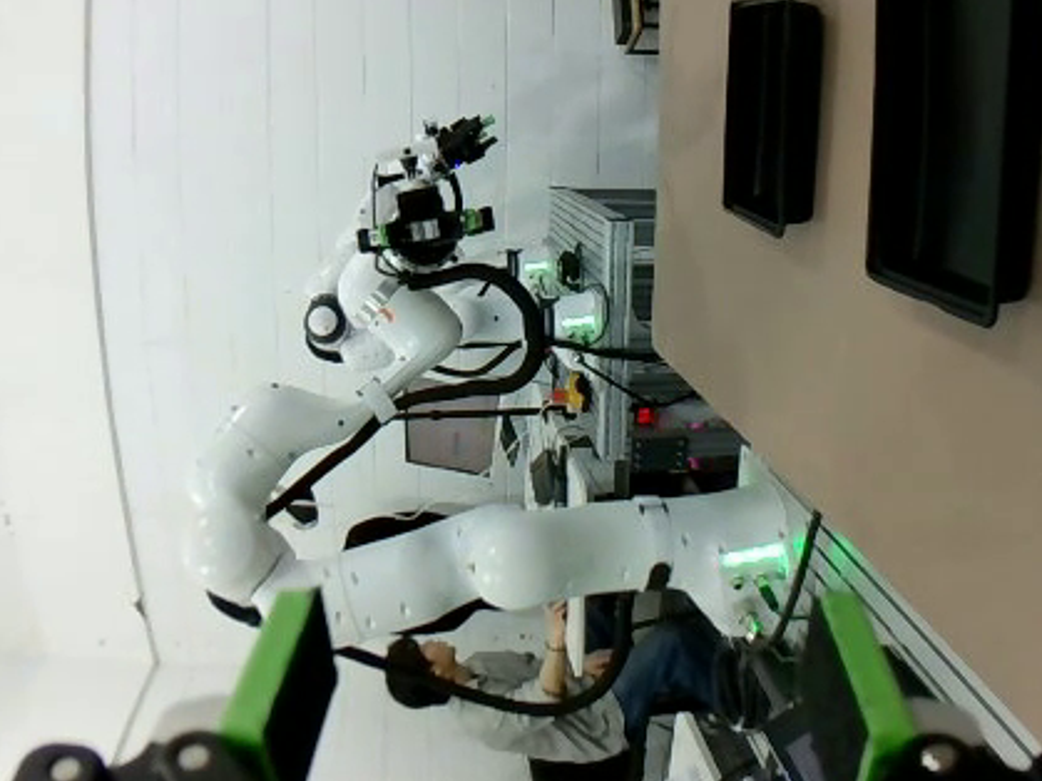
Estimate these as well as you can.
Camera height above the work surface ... 0.30 m.
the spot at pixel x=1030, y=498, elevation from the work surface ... 0.00 m.
